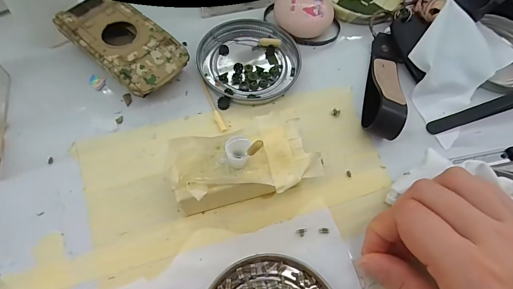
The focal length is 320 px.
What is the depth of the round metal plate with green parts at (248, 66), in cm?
25.3
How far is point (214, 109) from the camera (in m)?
0.23
